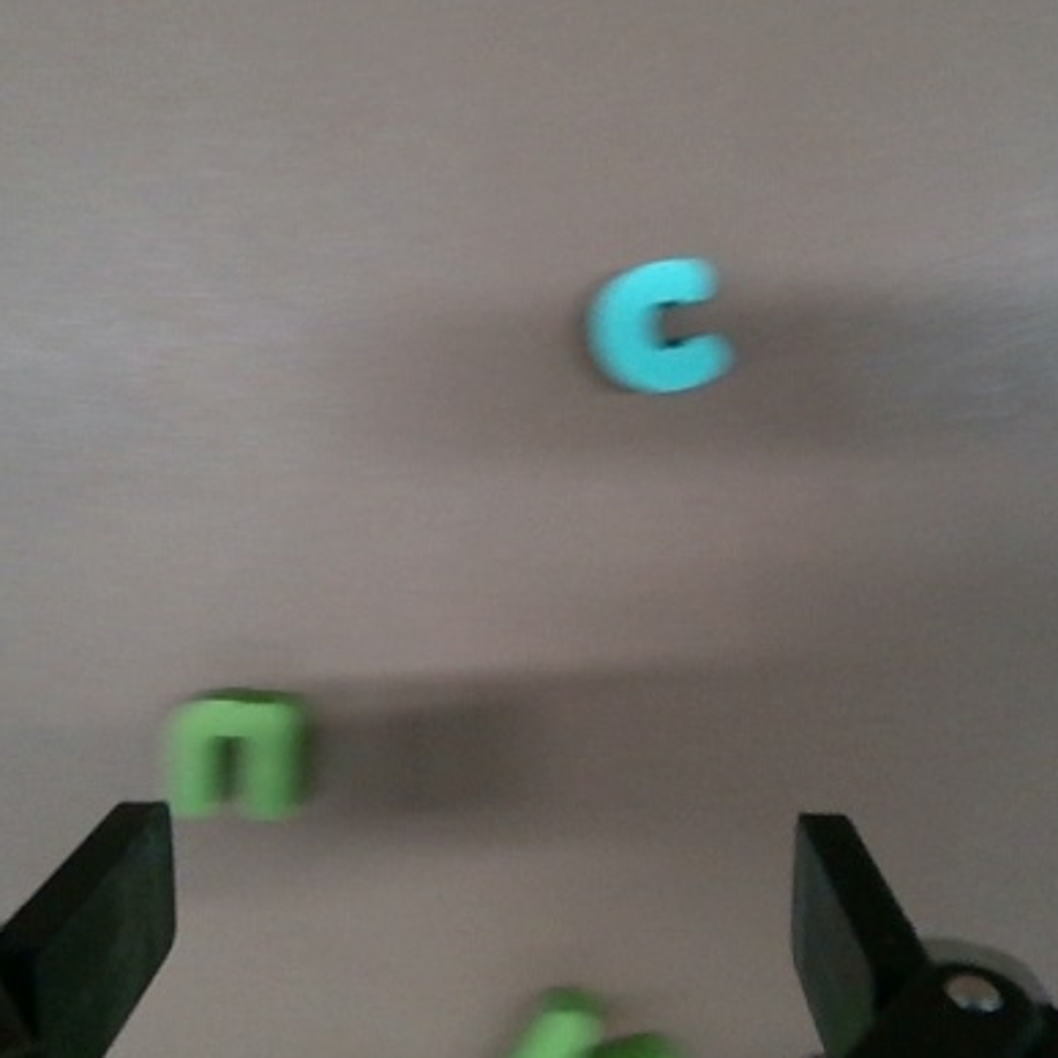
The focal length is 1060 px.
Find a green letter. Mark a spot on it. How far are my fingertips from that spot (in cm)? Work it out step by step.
Where the fingertips would meet: pixel (485, 864), depth: about 16.4 cm
Green letter: pixel (238, 756), depth: about 21.3 cm
Forward = object depth - fingertip depth = 21.3 - 16.4 = 4.9 cm
Right of the fingertips: about -5.3 cm
Down from the fingertips: about -0.3 cm
Total distance = sqrt(forward^2 + right^2 + down^2) = sqrt(4.9^2 + (-5.3)^2 + (-0.3)^2) = 7.2 cm
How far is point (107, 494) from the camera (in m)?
0.21
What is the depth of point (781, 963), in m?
0.22
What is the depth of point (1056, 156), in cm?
20.8
